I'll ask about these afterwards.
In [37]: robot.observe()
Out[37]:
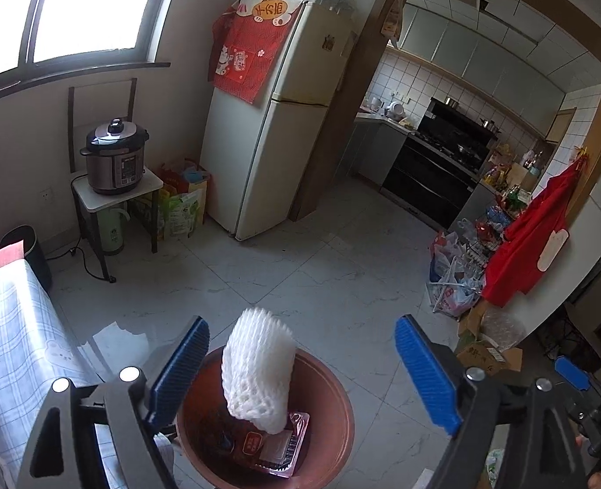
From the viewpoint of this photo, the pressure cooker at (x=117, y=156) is 81.1 cm away.
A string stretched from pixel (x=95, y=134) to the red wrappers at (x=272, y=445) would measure 117.1 cm.
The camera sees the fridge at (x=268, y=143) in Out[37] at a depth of 123.2 cm.
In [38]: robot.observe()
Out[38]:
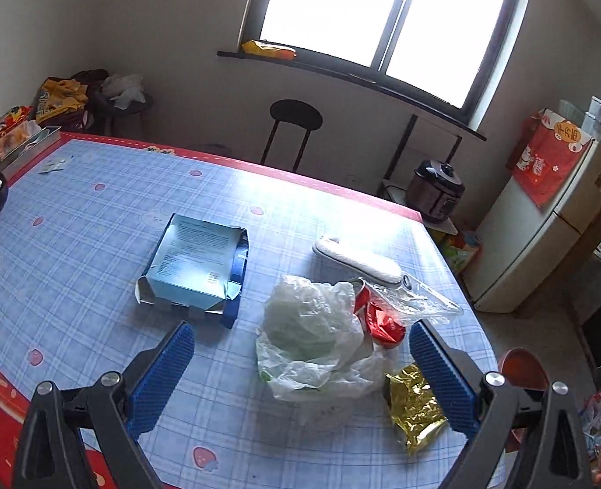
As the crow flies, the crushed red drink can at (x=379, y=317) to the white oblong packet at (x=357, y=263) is 11.0 cm.
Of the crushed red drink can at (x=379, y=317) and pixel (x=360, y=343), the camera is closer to pixel (x=360, y=343).
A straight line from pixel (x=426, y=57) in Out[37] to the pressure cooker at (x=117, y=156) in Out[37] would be 306.7 cm long.
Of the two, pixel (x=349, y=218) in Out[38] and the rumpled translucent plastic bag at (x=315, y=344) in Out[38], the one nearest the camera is the rumpled translucent plastic bag at (x=315, y=344) in Out[38].
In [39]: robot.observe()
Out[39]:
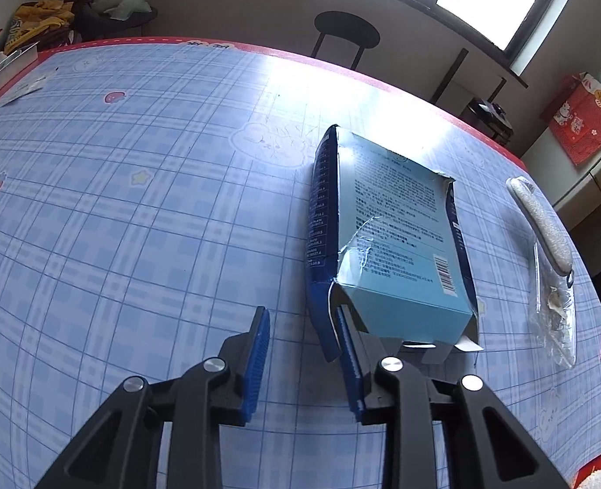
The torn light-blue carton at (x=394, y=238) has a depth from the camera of 15.4 cm.
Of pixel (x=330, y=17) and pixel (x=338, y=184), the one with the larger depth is pixel (x=330, y=17).
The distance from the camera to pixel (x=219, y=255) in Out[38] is 38.3 cm.
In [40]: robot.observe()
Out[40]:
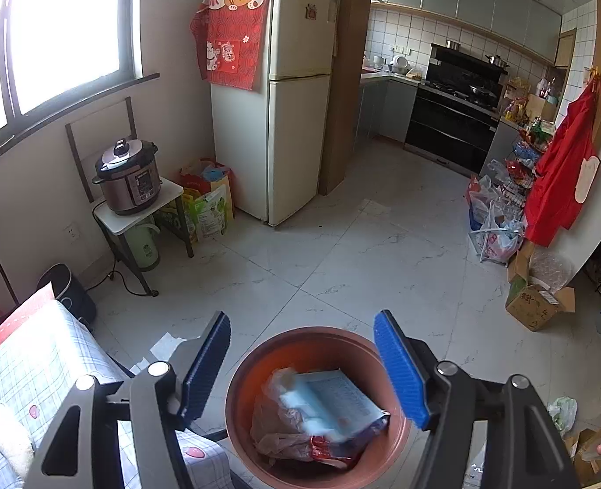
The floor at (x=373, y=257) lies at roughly 150.9 cm from the camera.
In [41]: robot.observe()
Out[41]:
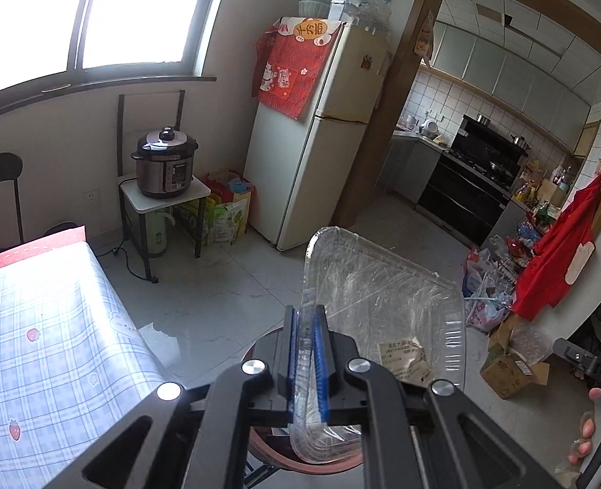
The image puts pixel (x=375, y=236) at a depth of 219.8 cm.
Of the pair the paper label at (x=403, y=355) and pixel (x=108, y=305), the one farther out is pixel (x=108, y=305).
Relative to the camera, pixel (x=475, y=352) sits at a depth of 142.2 cm.
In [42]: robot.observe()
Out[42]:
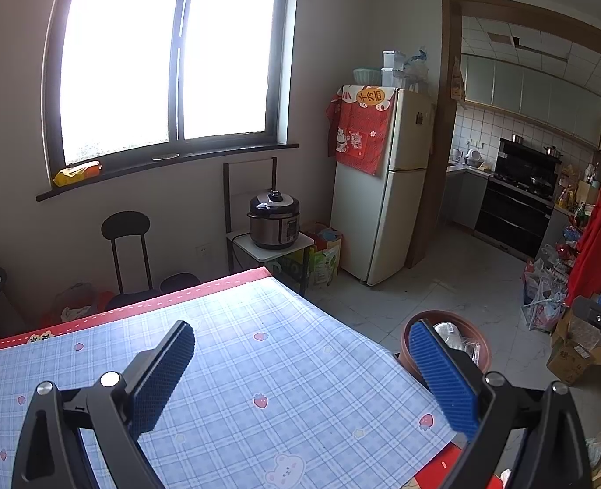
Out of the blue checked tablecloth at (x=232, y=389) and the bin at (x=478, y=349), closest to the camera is the blue checked tablecloth.
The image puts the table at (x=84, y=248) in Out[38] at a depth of 34.0 cm.
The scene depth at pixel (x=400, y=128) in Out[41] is 265.7 cm.
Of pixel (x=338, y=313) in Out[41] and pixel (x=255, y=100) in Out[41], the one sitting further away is pixel (x=255, y=100) in Out[41].
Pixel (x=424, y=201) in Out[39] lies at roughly 19.1 cm from the camera.
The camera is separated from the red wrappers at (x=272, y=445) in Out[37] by 39.8 cm.
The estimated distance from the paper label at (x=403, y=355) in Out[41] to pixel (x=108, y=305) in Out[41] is 39.1 cm.
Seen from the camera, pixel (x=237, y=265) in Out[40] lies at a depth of 139.5 cm.
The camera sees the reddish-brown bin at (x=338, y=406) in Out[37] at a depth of 37.0 cm.
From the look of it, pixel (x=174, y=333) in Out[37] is 103.9 cm from the camera.
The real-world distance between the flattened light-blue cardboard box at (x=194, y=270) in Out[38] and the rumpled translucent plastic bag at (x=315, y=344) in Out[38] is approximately 18.9 cm.
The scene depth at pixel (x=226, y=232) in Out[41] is 155.2 cm.
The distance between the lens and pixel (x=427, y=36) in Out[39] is 85.5 cm.
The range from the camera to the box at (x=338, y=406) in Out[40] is 34.9 cm.
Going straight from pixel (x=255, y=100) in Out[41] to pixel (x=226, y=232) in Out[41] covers 85.6 cm.
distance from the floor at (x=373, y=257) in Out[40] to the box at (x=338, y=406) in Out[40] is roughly 122.7 cm
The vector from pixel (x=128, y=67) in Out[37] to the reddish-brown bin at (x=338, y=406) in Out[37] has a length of 149.6 cm.
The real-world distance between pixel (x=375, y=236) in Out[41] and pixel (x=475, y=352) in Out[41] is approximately 122.8 cm.
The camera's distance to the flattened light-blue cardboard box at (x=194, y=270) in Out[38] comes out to 34.8 cm.
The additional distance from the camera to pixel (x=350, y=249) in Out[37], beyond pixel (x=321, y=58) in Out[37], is 87.3 cm.
